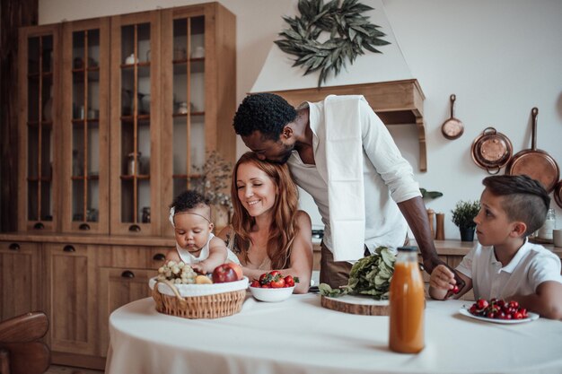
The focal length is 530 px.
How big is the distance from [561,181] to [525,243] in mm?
1697

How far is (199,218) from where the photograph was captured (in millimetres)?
1833

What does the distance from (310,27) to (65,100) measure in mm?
1966

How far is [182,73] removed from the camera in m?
3.69

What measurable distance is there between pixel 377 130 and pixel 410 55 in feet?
5.66

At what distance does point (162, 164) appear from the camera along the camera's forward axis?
367cm

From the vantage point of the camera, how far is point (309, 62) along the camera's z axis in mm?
3160

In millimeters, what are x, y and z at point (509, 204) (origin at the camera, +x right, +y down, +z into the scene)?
(717, 56, 1651)

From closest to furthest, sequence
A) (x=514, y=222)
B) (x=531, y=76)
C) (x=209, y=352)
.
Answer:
(x=209, y=352) → (x=514, y=222) → (x=531, y=76)

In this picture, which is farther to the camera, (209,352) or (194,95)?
(194,95)

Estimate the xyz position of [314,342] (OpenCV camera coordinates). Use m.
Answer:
(0.08, 0.35, 1.18)

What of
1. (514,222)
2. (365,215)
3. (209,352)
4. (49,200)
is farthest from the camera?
(49,200)

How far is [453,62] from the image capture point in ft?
11.0

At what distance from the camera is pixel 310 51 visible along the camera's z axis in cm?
318

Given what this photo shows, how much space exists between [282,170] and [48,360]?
113cm

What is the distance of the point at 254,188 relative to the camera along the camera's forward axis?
1.95 meters

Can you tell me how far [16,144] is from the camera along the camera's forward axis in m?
4.29

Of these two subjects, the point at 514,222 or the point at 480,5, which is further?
the point at 480,5

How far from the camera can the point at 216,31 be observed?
11.6 ft

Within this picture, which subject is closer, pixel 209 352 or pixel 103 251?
pixel 209 352

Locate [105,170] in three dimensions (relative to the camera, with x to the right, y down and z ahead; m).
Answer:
(-1.27, -0.12, 3.81)

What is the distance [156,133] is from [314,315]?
101 inches

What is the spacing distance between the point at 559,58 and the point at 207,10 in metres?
2.25
